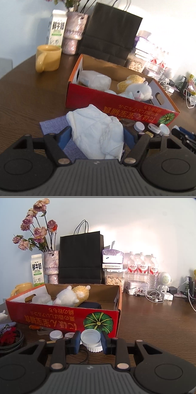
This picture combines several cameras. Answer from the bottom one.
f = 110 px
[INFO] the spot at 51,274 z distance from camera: 64.7cm
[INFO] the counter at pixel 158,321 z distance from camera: 29.4cm
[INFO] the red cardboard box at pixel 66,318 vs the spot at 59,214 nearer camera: The red cardboard box at pixel 66,318
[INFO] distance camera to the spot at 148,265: 58.2cm
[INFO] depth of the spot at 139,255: 59.6cm
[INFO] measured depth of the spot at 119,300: 24.7cm
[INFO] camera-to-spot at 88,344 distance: 11.6cm
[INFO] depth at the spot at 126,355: 6.6cm
